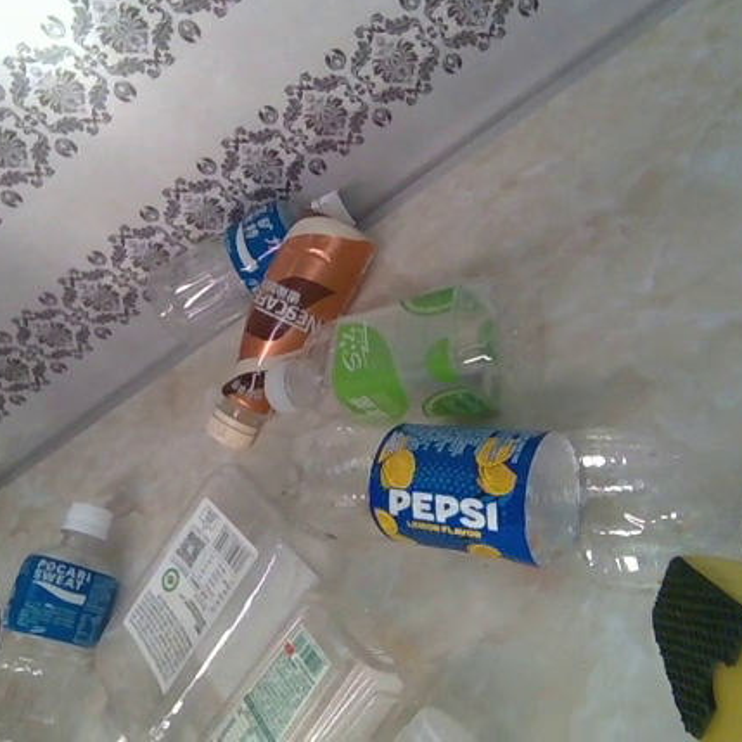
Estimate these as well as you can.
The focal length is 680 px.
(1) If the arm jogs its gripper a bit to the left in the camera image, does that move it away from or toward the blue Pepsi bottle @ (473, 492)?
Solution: away from
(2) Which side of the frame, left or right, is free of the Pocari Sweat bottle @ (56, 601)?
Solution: right
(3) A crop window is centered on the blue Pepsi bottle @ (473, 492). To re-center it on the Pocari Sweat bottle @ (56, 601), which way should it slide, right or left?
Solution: left
